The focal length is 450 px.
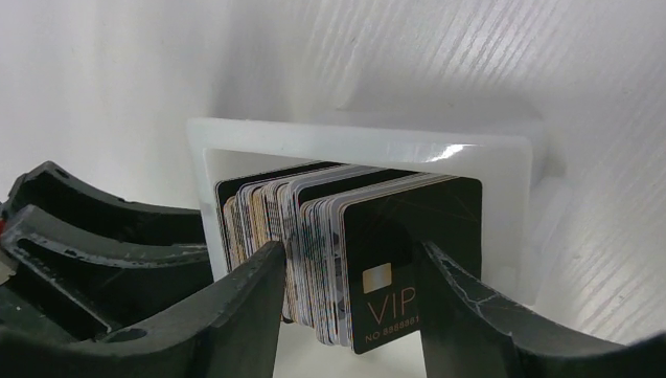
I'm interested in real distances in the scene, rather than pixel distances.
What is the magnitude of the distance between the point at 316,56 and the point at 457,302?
15.7cm

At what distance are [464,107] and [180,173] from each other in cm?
20.3

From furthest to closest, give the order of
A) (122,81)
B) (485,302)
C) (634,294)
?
(122,81) → (634,294) → (485,302)

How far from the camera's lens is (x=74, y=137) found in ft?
1.252

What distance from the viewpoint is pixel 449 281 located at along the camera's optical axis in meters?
0.102

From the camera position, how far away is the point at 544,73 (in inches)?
6.36

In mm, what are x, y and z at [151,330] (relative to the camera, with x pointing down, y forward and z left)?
(24, 77, 31)

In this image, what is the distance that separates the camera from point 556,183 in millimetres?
170

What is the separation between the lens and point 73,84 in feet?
1.165

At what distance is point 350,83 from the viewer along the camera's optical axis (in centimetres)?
21.0

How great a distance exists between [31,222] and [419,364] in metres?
0.189

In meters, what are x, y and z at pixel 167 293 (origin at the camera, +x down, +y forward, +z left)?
(0.045, 0.196, 0.071)

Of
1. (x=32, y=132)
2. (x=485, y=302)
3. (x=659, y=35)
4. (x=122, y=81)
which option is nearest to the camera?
(x=485, y=302)

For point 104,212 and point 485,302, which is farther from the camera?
point 104,212

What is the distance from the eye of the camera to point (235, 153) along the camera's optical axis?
0.158m

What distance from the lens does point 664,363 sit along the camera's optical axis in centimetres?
3.3

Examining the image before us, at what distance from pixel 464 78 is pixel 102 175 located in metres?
0.309

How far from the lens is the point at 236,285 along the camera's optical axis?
0.103 m

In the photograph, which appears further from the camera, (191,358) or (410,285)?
(410,285)

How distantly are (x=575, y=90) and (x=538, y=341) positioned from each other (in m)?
0.121

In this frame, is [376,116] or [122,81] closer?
[376,116]

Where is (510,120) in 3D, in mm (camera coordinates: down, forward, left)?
(-26, 173, -69)
